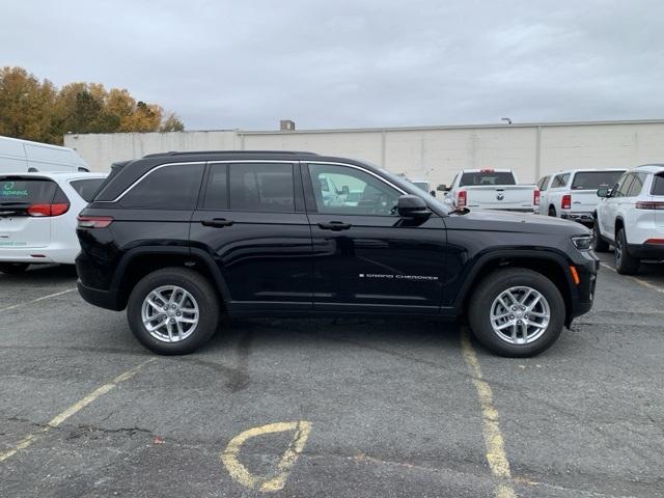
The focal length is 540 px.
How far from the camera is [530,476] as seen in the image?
9.86 ft

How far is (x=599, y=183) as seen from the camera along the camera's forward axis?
43.9 feet

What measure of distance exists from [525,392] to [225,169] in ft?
10.5

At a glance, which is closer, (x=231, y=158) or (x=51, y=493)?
(x=51, y=493)

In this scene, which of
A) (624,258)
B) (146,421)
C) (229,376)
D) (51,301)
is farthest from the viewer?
(624,258)

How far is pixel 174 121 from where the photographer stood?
250ft

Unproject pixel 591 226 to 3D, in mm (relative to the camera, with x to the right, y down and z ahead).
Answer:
(6783, -582, 14164)

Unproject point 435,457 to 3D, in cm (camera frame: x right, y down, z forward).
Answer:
(61, 123, 321)

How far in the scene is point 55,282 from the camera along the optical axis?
858 cm

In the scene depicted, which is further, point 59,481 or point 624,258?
point 624,258

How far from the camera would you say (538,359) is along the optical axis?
4.83 meters

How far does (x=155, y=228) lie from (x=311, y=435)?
8.04ft

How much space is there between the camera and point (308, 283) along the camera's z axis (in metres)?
4.88

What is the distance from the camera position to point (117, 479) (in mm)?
3000

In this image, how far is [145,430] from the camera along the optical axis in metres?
3.58

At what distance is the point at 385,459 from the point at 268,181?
9.00ft

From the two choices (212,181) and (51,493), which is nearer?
(51,493)

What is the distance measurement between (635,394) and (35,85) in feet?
187

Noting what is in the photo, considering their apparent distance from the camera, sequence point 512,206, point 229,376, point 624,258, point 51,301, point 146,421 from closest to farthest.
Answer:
point 146,421, point 229,376, point 51,301, point 624,258, point 512,206

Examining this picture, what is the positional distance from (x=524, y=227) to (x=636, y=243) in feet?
14.2

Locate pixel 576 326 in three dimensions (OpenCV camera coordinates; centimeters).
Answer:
(263, 83, 585)

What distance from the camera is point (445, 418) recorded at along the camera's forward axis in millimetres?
3695

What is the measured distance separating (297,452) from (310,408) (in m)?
0.62
